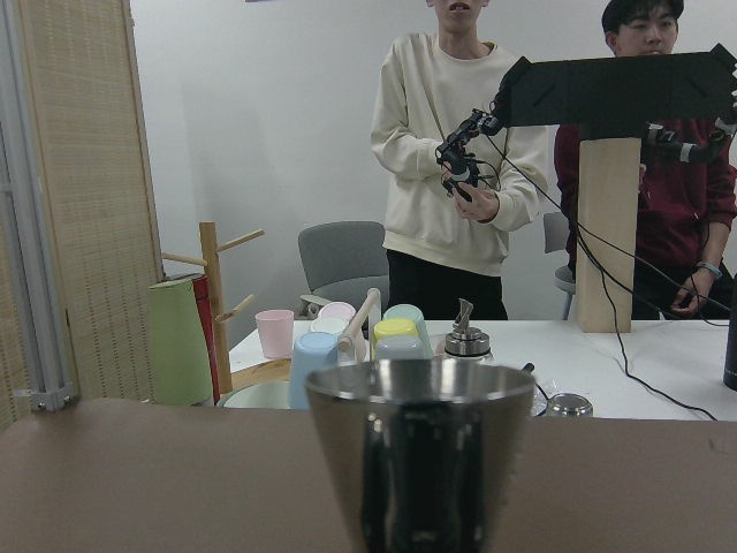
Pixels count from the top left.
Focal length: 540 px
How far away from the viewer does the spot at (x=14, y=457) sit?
About 0.512 m

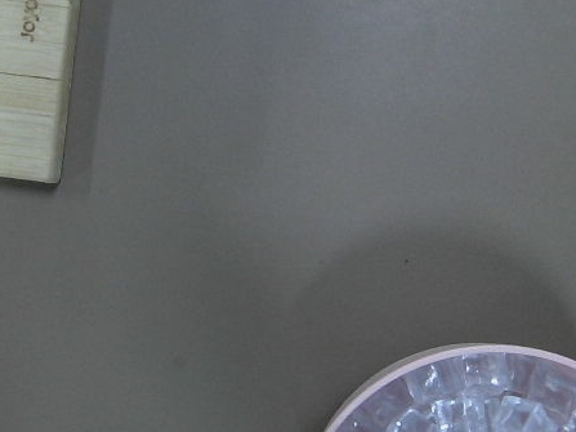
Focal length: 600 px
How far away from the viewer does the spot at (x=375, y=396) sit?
About 0.308 m

